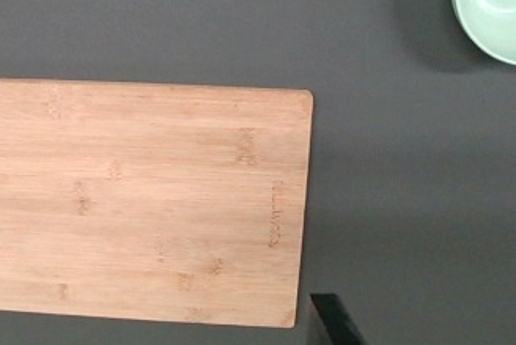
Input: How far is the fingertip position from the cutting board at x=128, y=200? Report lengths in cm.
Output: ~42.8 centimeters.
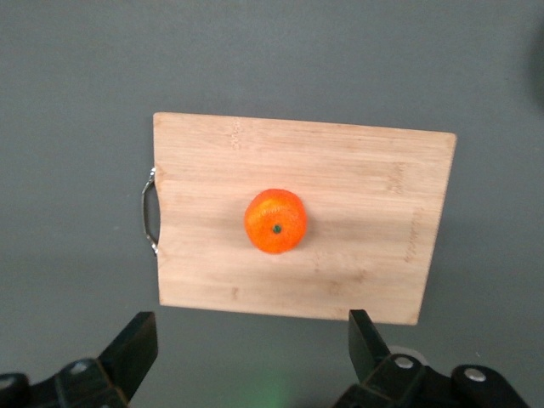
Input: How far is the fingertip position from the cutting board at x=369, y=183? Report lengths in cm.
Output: ~25.6 centimeters.
